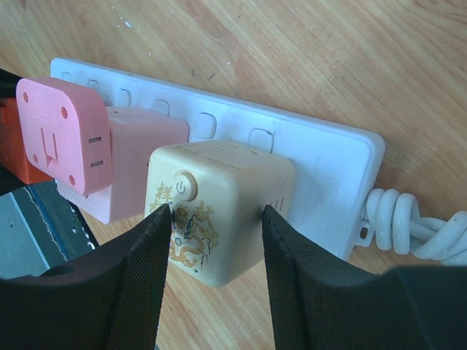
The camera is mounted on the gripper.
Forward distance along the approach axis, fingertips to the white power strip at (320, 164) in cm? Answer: 2.7 cm.
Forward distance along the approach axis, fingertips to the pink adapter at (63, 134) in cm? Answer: 3.3 cm.
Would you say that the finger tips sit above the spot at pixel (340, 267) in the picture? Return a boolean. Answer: True.
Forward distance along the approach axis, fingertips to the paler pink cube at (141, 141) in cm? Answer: 4.9 cm.
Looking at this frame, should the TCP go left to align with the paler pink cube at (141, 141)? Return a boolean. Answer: True
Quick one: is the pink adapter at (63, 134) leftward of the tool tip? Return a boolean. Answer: True
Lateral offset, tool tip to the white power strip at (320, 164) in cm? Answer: 5.2 cm to the right.
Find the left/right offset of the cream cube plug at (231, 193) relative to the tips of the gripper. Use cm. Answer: 0.6 cm to the right.
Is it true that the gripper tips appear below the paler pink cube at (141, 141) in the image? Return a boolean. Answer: True.
